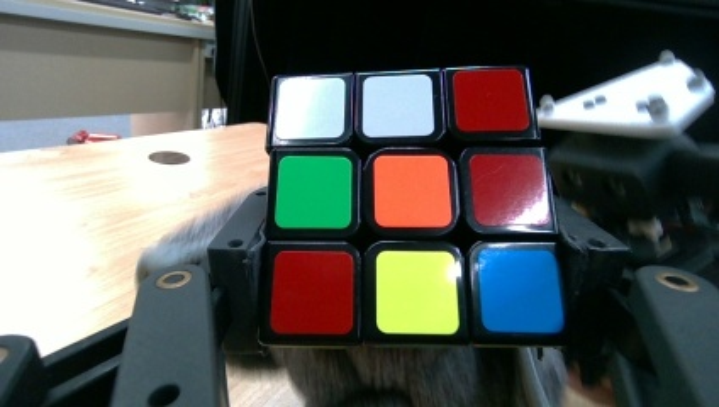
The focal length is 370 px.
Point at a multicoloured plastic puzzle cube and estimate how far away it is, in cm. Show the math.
Pixel: (411, 260)
Edge pixels: (268, 206), (551, 206)
Span in pixels = 551 - 268 = 283 px
Real span ≈ 6.1 cm
Distance from the camera = focal length * real span / span in pixels = 370 * 6.1 / 283 = 8.0 cm
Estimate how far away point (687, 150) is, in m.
0.125
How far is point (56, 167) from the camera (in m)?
0.387
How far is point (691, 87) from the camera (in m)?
0.131
